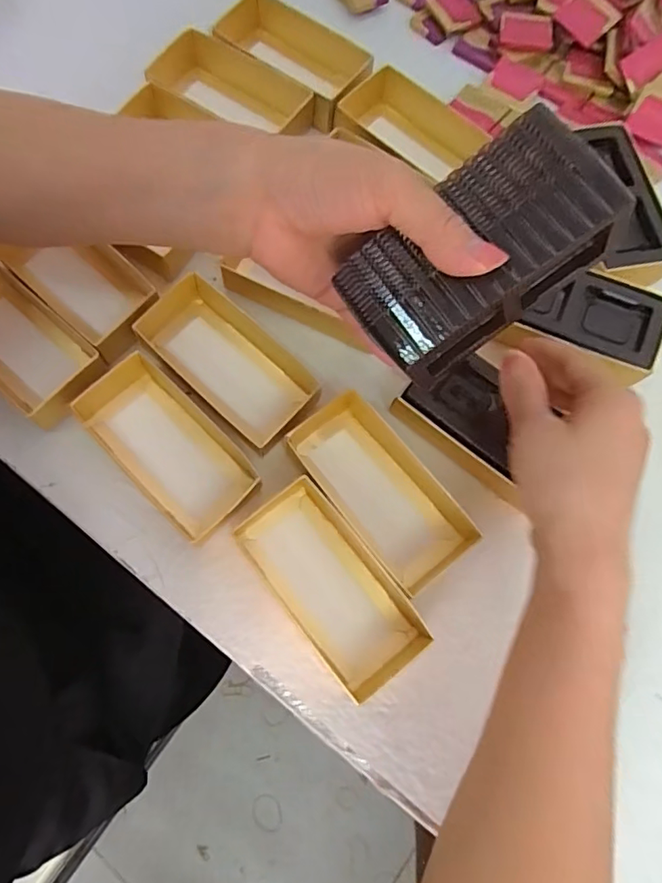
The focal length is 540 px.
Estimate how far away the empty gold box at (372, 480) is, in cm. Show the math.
Endpoints: (314, 413), (446, 567)
Physical size ≈ 12.7 cm
Apparent size = √((446 - 314)² + (567 - 413)²) = 203 px
Distance from the camera = focal length · physical size / apparent size = 540 · 12.7 / 203 = 33.8 cm
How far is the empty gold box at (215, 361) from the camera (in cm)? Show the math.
Endpoints: (160, 297), (293, 421)
Physical size ≈ 11.9 cm
Apparent size = √((293 - 160)² + (421 - 297)²) = 182 px
Distance from the camera = focal length · physical size / apparent size = 540 · 11.9 / 182 = 35.3 cm
